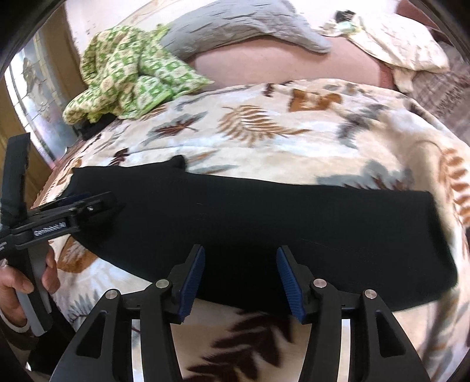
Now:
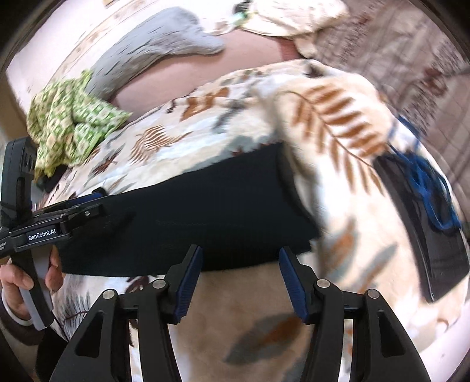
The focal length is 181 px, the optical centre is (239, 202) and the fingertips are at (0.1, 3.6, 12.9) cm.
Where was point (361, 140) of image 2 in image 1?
[464, 209]
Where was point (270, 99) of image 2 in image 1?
[410, 138]
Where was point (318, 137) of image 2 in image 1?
[451, 200]
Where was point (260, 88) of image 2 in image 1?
[394, 119]
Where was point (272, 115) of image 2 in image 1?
[405, 153]
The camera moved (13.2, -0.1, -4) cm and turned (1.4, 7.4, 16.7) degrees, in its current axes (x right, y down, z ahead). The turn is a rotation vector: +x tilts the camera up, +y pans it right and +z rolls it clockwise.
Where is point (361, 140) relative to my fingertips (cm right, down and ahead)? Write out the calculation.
Same point in image 1: (464, 209)
Lens distortion: too large to triangulate
Estimated depth: about 16.1 cm
Right of the camera: about 13.7 cm
Down from the camera: about -7.1 cm
Offset = (right, down, depth) - fingertips = (13.7, -7.1, 16.1) - (0.1, 3.6, 12.9) = (13.6, -10.7, 3.2) cm
Between the fingers? no
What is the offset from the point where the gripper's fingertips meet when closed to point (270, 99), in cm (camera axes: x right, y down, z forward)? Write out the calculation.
Same point in image 1: (410, 138)
Lens distortion: too large to triangulate
Estimated depth: about 21.5 cm
Right of the camera: about 4.2 cm
Down from the camera: about -14.1 cm
Offset = (right, down, depth) - fingertips = (4.2, -14.1, 21.5) - (0.1, 3.6, 12.9) = (4.1, -17.7, 8.6) cm
Between the fingers? no
